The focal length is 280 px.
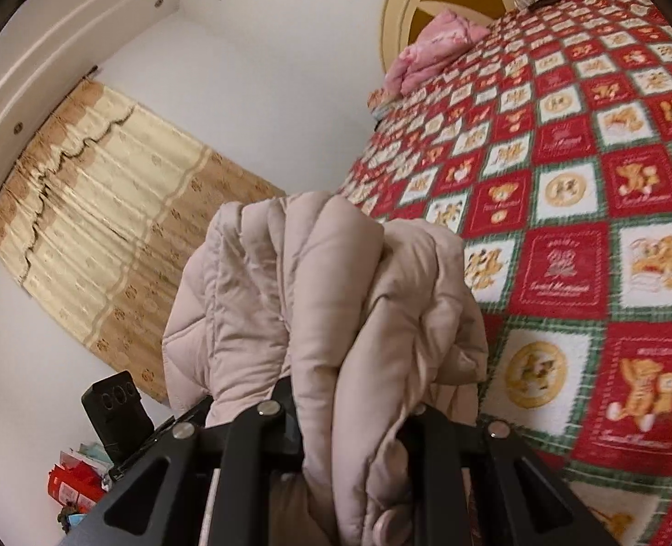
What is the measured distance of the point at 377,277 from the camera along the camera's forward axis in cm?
9.1

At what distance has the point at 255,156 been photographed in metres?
1.705

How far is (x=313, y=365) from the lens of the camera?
7.7 centimetres

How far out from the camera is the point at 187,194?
146.1cm

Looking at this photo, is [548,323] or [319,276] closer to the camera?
[319,276]

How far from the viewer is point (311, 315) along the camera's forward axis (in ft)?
0.272

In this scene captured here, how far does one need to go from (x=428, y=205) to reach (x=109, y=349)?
69.30 inches

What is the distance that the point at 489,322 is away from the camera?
0.610ft

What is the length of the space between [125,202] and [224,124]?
83.1cm

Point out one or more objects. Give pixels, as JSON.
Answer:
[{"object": "pink folded cloth", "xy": [432, 44]}]

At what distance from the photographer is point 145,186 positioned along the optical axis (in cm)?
133.5

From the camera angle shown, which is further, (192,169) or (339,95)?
(339,95)

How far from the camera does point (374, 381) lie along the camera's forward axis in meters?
0.074

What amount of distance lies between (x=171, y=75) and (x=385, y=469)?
7.770 ft

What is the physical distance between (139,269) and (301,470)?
5.475ft

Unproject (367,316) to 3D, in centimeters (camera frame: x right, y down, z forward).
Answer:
(1.0, 1.3, 8.5)

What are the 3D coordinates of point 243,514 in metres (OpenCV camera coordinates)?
(-0.019, 0.049, 0.039)

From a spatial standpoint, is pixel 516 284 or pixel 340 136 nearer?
pixel 516 284
